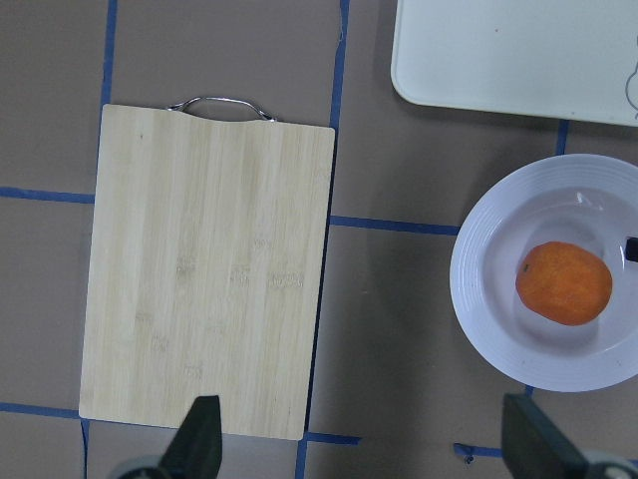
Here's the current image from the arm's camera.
Question: Distance from the jaw tips to the round plate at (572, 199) along the approach axis? Measure in centimetres. Return JSON.
Answer: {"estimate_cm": 31.4}

Question: What would it take, sideways and vertically, for the arm to point at the round plate? Measure in centimetres. Return JSON. Use signs: + is left and down.
Answer: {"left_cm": -24.1, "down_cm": -6.7}

